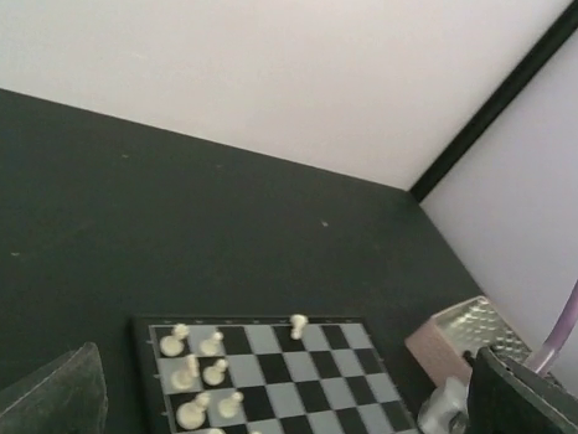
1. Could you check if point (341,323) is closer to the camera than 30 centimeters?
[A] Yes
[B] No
B
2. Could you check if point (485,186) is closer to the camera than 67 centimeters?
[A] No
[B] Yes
A
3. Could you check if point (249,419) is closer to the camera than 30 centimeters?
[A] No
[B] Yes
A
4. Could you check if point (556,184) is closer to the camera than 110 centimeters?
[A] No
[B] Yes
B
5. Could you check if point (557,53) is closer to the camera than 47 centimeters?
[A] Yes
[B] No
B
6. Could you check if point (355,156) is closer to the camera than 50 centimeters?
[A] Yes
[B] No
B
